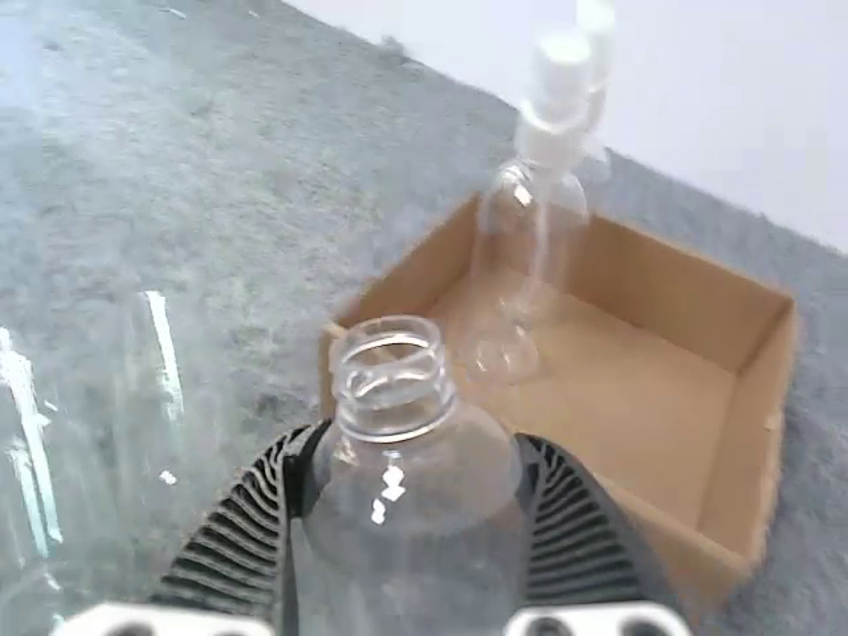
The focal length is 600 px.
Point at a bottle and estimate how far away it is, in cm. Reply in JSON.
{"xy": [531, 212], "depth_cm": 23.1}
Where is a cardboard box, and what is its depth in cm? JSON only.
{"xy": [660, 383], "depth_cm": 30.0}
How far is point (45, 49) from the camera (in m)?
0.485
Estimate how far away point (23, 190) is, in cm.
34.5
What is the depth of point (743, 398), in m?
0.279
